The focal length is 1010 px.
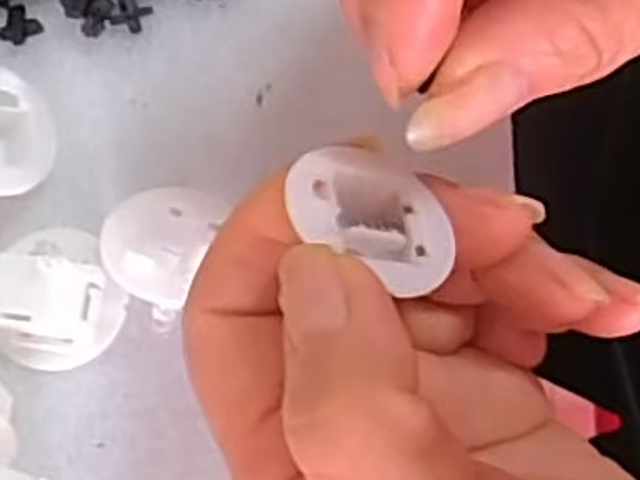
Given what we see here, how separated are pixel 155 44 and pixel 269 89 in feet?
0.103

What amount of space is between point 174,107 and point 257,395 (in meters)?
0.097

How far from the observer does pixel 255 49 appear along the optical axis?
25.5 centimetres

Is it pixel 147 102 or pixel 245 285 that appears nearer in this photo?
pixel 245 285

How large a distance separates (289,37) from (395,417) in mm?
132

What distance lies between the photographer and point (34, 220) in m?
0.241

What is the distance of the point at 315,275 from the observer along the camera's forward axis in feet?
0.534

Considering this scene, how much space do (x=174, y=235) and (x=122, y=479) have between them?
0.055 m

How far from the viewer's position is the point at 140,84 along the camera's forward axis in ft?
0.826

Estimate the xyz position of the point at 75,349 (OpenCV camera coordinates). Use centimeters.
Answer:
(-5.6, 2.5, 23.2)

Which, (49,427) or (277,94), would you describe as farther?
(277,94)

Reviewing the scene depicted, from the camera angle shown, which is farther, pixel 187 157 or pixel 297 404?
pixel 187 157

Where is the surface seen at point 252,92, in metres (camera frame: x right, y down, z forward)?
(-0.017, -0.037, 0.252)

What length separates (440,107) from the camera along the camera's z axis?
168 millimetres

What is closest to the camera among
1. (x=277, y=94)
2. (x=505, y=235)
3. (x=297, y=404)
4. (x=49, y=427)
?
(x=297, y=404)

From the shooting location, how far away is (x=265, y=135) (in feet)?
0.817

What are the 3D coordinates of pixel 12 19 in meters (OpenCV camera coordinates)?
(-0.077, -0.056, 0.252)

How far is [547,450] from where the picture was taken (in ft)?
0.683

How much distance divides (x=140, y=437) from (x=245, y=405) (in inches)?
2.38

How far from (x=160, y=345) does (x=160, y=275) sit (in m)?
0.025

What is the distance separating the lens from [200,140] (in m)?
0.248

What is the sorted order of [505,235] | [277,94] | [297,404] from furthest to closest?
[277,94] > [505,235] > [297,404]

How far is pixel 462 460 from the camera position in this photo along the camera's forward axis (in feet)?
0.500
